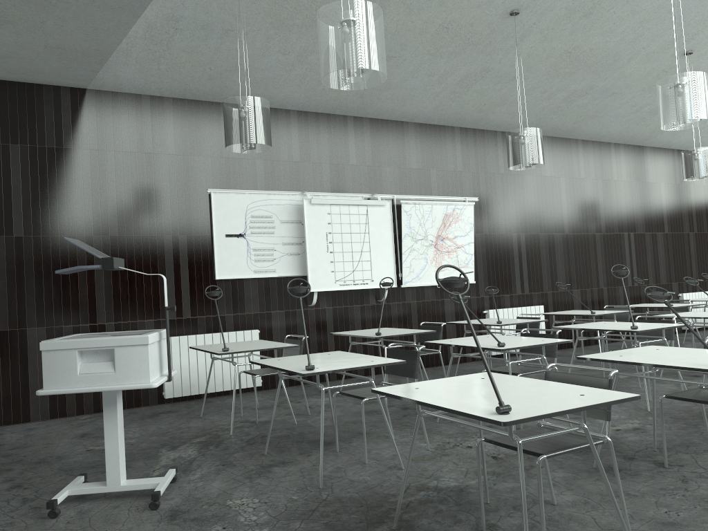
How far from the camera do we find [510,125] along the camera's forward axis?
28.9 feet

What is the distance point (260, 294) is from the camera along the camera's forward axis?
692cm

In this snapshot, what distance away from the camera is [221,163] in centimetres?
682

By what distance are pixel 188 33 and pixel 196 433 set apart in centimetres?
364

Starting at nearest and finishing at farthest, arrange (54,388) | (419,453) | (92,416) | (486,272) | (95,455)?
(54,388), (419,453), (95,455), (92,416), (486,272)

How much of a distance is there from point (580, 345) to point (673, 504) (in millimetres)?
6699

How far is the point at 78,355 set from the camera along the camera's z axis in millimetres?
3242

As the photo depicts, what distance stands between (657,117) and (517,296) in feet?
12.0

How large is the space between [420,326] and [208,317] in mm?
2290

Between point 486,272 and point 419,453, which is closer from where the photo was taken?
point 419,453

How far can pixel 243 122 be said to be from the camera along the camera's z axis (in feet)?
15.2

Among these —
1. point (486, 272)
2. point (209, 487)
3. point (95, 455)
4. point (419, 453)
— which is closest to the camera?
point (209, 487)

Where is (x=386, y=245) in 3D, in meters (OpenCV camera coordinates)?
(0.39, -0.25, 7.52)

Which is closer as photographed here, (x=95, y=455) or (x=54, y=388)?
(x=54, y=388)

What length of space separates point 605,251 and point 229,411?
6.73 meters

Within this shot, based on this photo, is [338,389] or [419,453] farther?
[338,389]

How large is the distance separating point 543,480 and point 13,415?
4.81 metres

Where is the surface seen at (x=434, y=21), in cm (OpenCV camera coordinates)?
(83, -251, 628)

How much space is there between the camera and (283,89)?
22.6ft

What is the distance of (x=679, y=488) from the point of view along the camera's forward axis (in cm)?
318

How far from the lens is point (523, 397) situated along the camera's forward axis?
2434 millimetres

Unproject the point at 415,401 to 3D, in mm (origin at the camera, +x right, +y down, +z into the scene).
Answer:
(250, 555, 2503)

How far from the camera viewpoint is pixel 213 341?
6.56 metres
